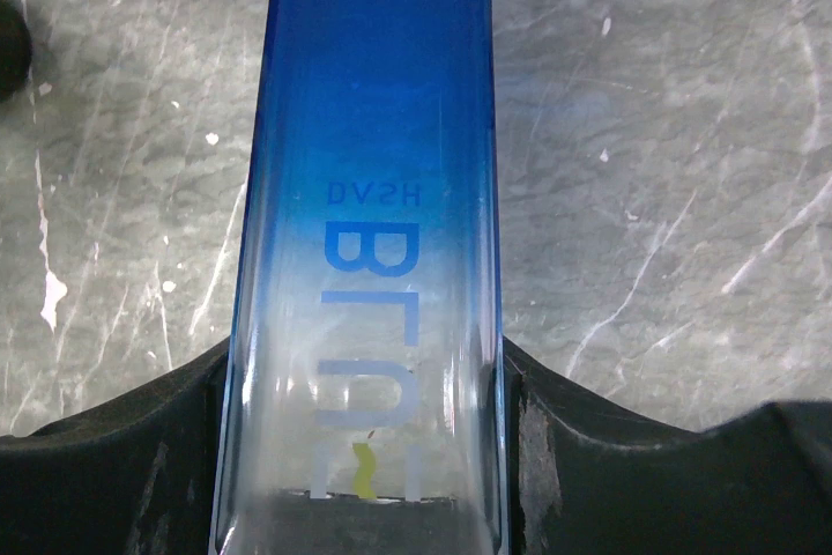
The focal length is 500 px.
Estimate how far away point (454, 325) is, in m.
0.105
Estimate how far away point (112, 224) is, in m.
0.310
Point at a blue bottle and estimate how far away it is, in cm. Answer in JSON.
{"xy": [362, 465], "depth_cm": 9.8}
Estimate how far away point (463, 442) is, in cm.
9.9
